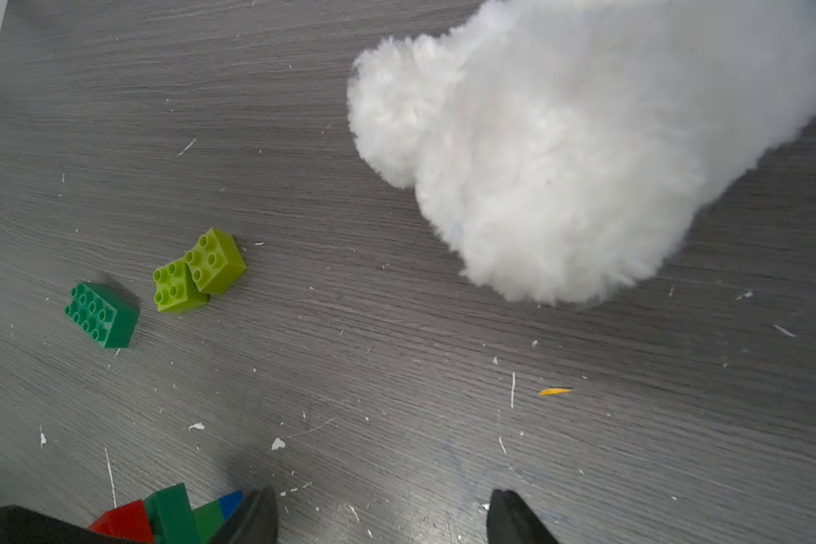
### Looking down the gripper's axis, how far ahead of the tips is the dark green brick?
21.2 cm

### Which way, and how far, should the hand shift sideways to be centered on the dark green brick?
Left 24.1 cm

